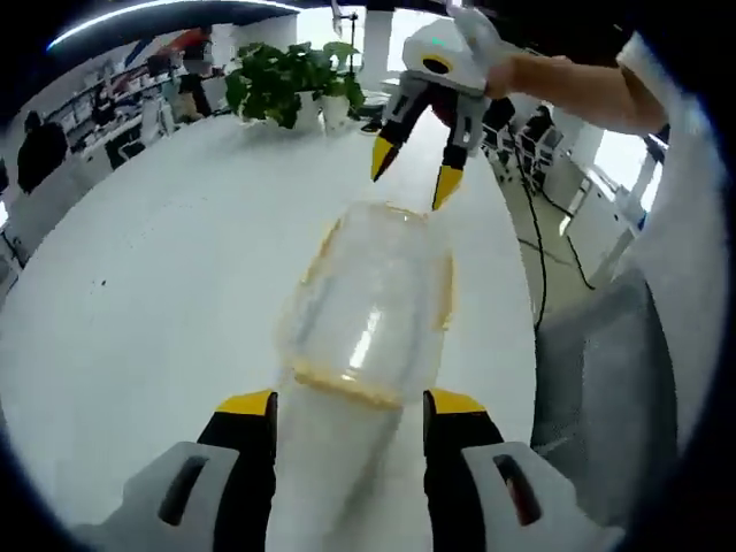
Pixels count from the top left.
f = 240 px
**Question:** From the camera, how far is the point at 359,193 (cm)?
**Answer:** Approximately 40.7 cm

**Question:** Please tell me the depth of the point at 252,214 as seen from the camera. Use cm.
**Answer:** Approximately 33.3 cm

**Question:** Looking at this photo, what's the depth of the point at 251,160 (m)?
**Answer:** Approximately 0.453 m

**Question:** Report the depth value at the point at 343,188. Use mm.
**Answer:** Approximately 413 mm

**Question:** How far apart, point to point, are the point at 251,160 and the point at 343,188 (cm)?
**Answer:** Approximately 23.7 cm

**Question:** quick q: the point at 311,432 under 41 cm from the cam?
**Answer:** Yes

